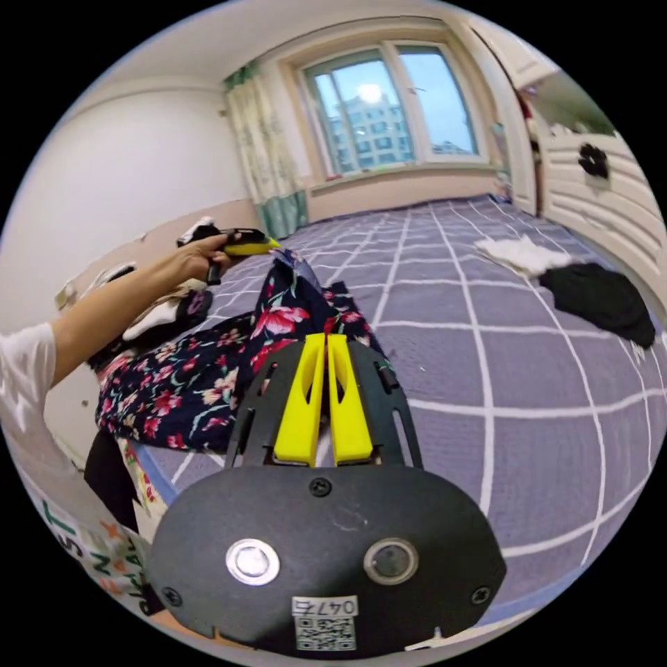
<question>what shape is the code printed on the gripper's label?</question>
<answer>it's a square.</answer>
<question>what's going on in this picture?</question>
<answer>someone is using hand-held grippers with yellow jaws to handle a floral garment on a bed, with other clothes lying around and a window in the background.</answer>
<question>Can you tell how far the point at (226,196) is from the camera? Use centimetres. A rough figure will do.</question>
<answer>167</answer>
<question>nearer the camera? the checked bed @ (486,361) or the dress fabric @ (180,389)</question>
<answer>checked bed</answer>
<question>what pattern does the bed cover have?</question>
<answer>it has a grid of white lines on a greyish-purple background.</answer>
